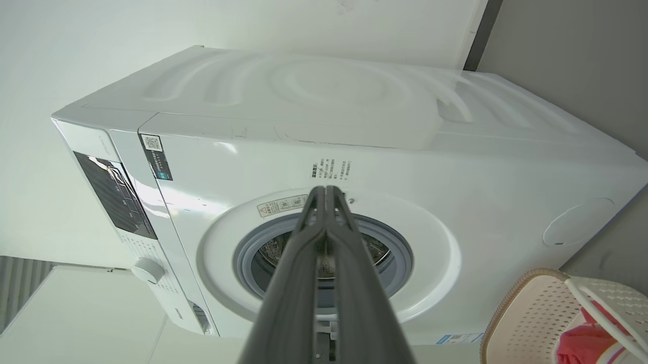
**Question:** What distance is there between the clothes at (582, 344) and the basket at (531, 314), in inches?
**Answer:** 4.8

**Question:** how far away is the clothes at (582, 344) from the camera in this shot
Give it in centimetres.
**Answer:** 32.8

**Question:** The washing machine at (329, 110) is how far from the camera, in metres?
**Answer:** 0.367

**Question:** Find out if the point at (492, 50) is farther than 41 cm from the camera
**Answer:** yes

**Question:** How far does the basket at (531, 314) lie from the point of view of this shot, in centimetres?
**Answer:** 44.6

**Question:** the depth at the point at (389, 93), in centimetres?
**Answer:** 46.8

